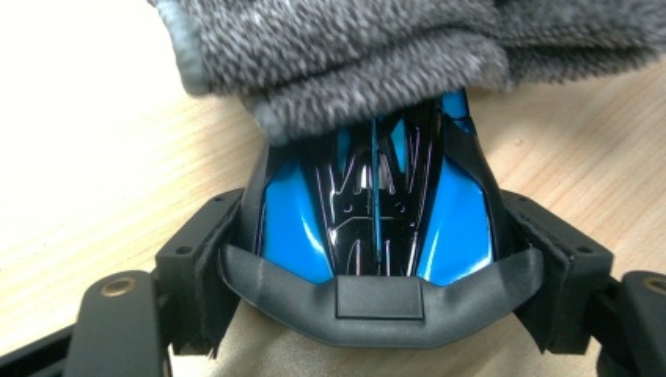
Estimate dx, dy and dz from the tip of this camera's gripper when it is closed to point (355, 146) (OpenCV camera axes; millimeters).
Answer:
(-4, -17, -33)

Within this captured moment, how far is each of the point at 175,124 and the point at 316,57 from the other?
0.259ft

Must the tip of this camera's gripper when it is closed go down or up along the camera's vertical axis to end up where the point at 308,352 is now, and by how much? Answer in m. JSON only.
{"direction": "down", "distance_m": 0.037}

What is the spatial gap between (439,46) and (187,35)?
62mm

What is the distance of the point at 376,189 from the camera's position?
7.6 cm

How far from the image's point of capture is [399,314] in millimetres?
61

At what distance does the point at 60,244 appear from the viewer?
107mm

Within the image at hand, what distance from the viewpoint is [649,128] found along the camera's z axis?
0.132 metres

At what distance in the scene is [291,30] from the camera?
0.075 metres

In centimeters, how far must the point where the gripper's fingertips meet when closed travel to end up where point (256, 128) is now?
5.3

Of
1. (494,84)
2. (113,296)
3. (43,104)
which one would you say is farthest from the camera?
(43,104)

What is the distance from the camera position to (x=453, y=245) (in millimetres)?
70

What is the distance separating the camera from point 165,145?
0.127m

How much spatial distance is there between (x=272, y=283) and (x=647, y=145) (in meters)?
0.149

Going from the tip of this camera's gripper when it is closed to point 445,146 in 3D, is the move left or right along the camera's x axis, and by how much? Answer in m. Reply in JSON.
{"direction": "right", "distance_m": 0.018}

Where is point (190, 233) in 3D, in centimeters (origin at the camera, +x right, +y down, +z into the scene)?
(-2.9, 0.9, 6.9)

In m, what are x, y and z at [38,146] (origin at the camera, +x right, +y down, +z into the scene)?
(-0.111, -0.016, 0.127)

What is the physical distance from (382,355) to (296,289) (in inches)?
1.74

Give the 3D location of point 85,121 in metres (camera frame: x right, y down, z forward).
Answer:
(-0.097, -0.026, 0.133)

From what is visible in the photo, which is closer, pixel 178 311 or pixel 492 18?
pixel 178 311

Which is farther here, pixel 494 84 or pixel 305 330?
pixel 494 84

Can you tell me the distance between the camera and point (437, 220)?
0.074 m

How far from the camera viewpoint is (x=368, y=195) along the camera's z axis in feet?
0.248

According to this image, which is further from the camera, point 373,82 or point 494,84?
point 494,84

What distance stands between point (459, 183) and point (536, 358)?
0.055 metres

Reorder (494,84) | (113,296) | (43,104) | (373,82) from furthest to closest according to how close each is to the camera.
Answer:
(43,104)
(494,84)
(373,82)
(113,296)

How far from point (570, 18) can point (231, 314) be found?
11.3 cm
